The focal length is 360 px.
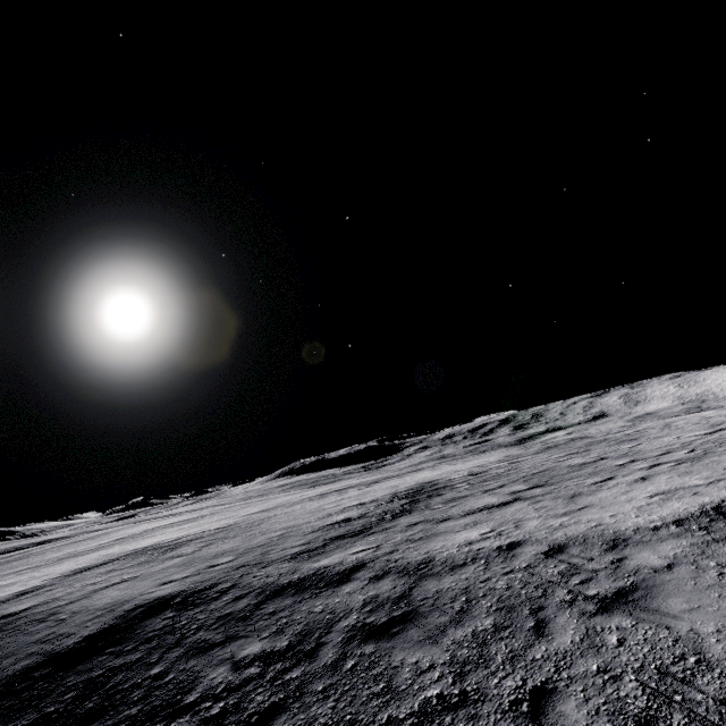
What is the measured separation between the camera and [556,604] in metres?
6.17

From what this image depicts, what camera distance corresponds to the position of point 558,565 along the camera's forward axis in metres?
7.20

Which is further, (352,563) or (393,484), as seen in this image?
(393,484)

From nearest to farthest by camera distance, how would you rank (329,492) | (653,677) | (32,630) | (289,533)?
(653,677) → (32,630) → (289,533) → (329,492)

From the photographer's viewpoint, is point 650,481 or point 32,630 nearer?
point 650,481

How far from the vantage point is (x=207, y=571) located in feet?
44.4

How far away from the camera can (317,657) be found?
6.71m

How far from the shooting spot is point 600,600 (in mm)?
5910

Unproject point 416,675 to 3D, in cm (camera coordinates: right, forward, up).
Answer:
(83, 557, -480)

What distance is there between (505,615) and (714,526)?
14.4ft

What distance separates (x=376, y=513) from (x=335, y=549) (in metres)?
4.71

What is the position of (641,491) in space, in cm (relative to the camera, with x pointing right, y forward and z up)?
(755, 984, -349)

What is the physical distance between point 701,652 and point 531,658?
2024 mm

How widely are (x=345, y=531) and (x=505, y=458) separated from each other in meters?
16.9

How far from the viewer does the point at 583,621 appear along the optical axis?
221 inches

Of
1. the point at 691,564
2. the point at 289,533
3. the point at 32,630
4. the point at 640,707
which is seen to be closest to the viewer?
the point at 640,707

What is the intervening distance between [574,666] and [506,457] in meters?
24.7

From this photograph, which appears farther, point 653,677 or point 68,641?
point 68,641

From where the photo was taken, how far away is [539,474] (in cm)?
1606

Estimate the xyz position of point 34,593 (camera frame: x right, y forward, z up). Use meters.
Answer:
(-15.52, 17.16, -10.91)

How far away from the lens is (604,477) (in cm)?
1260

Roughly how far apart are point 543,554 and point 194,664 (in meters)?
7.75

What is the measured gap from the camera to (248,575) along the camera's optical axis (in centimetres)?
1162
